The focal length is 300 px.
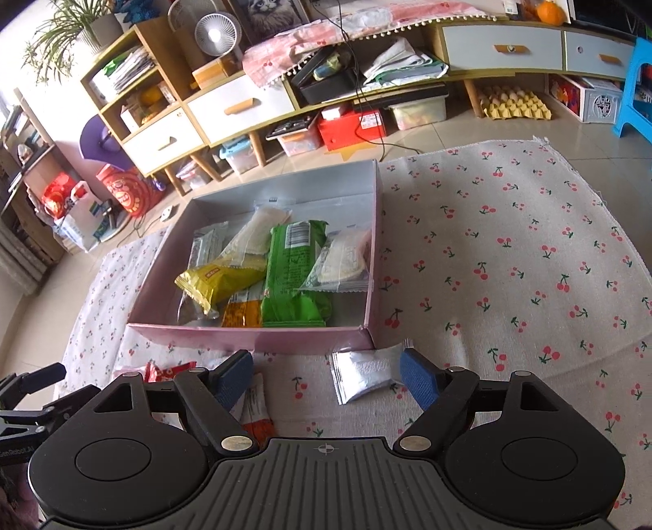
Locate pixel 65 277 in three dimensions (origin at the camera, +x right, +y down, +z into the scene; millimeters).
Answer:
(-1766, -28, 1487)

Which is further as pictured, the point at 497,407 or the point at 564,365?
the point at 564,365

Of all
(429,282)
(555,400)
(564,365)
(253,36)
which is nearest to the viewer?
(555,400)

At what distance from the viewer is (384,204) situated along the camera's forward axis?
0.318m

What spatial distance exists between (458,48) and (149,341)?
1.089 meters

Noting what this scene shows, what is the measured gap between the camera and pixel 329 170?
1.042ft

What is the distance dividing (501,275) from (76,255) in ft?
7.619

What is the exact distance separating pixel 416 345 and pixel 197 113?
111.4 centimetres

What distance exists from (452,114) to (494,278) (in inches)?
40.57

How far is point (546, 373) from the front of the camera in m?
0.165

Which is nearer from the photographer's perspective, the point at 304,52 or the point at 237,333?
the point at 237,333

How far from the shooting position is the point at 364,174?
0.314 m

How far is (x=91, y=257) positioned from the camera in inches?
56.46

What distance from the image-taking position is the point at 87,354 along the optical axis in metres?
0.344

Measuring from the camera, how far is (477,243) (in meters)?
0.249

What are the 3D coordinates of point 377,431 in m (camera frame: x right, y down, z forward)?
(0.034, 0.102, 0.187)

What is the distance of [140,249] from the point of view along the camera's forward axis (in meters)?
0.454
